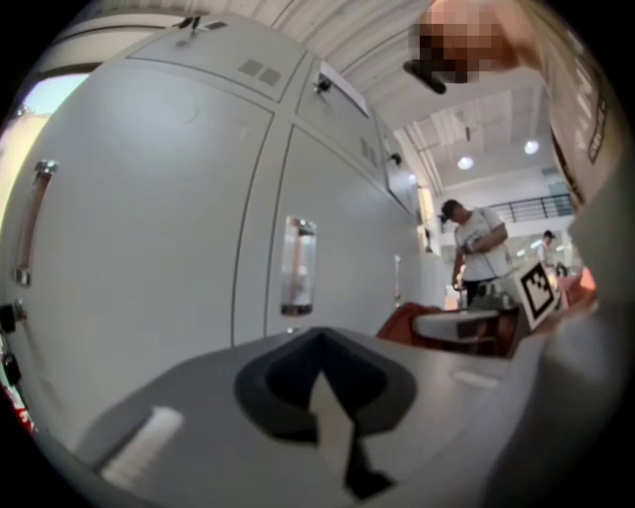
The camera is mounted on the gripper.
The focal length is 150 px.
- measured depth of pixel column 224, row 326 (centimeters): 10.9
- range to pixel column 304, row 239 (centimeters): 17.4
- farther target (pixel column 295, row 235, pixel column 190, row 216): pixel column 295, row 235
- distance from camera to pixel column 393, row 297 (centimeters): 32.5
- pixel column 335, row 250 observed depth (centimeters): 20.8
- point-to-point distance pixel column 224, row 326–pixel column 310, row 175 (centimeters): 20.1
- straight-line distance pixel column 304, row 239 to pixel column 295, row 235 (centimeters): 1.3
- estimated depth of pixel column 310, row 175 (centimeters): 19.0
